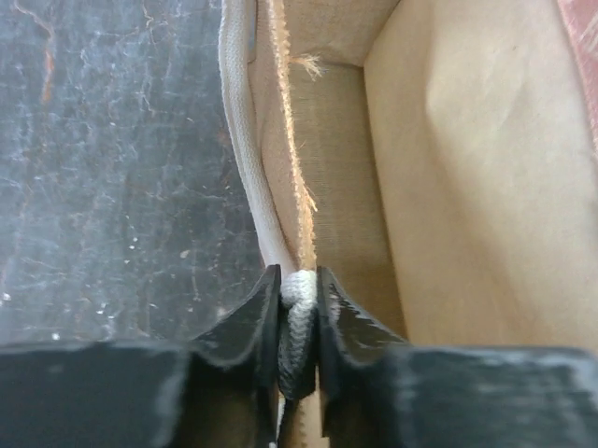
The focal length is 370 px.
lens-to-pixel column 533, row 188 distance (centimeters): 19.9
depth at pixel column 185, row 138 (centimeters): 35.7
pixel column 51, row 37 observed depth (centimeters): 35.2
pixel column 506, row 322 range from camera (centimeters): 22.3
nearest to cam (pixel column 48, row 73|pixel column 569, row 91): pixel column 569, row 91
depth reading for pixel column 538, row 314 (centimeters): 20.0
